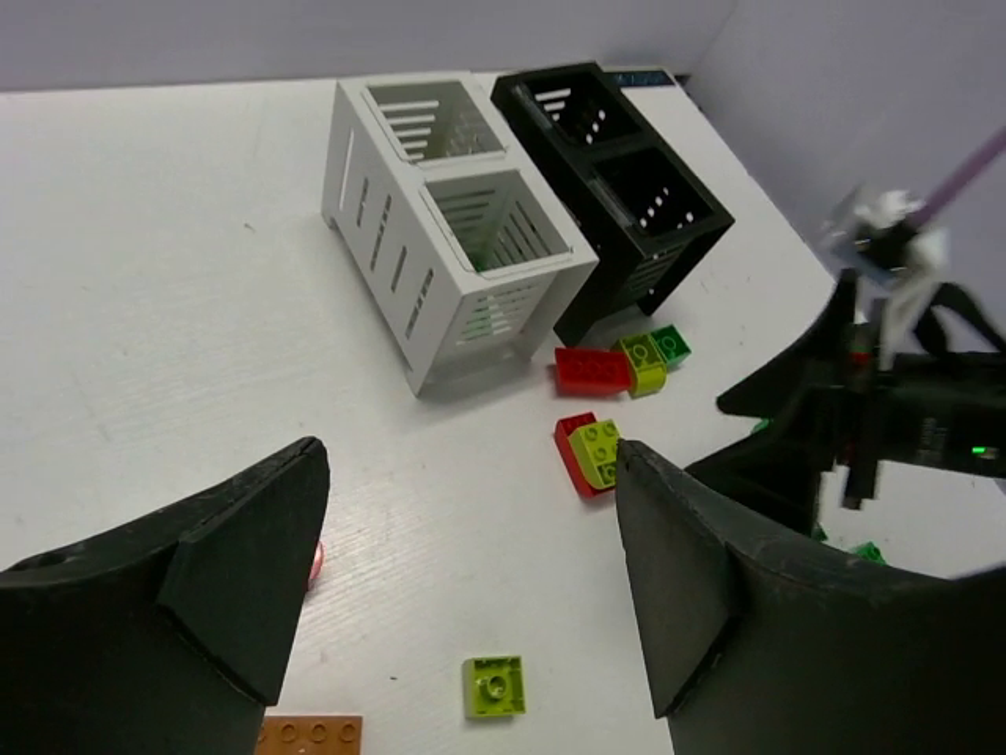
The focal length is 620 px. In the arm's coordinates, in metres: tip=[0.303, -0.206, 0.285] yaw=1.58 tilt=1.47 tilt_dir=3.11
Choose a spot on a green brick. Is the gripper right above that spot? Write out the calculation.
Green brick: pixel (494, 680)
Spot straight below the gripper: (339, 647)
Offset right in the picture ≈ 0.094 m
Offset up in the picture ≈ -0.016 m
Picture right, in the arm's axes = (cos(yaw), sin(yaw)) = (cos(1.58), sin(1.58)) = (-0.009, 1.000)
Picture up, in the arm's axes = (-sin(yaw), cos(yaw)) = (-1.000, -0.009)
Move = offset right * picture right + offset up * picture up = 0.094 * (-0.009, 1.000) + (-0.016) * (-1.000, -0.009) = (0.015, 0.094) m
Target = tip + move = (0.303, -0.206) + (0.015, 0.094) = (0.318, -0.112) m
Distance to move = sqrt(0.015^2 + 0.094^2) = 0.095 m
Lined up (within 0.02 m)? 0.095 >= 0.02, so no
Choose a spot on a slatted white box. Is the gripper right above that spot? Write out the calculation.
Slatted white box: pixel (414, 165)
Spot straight below the gripper: (339, 647)
Offset right in the picture ≈ -0.006 m (as if seen from straight overhead; perspective puts the point's pixel right of the landing spot)
Offset up in the picture ≈ 0.266 m
Picture right, in the arm's axes = (cos(yaw), sin(yaw)) = (cos(1.58), sin(1.58)) = (-0.009, 1.000)
Picture up, in the arm's axes = (-sin(yaw), cos(yaw)) = (-1.000, -0.009)
Move = offset right * picture right + offset up * picture up = -0.006 * (-0.009, 1.000) + 0.266 * (-1.000, -0.009) = (-0.266, -0.008) m
Target = tip + move = (0.303, -0.206) + (-0.266, -0.008) = (0.037, -0.214) m
Distance to move = sqrt((-0.266)^2 + (-0.008)^2) = 0.266 m
Lined up (within 0.02 m)? 0.266 >= 0.02, so no
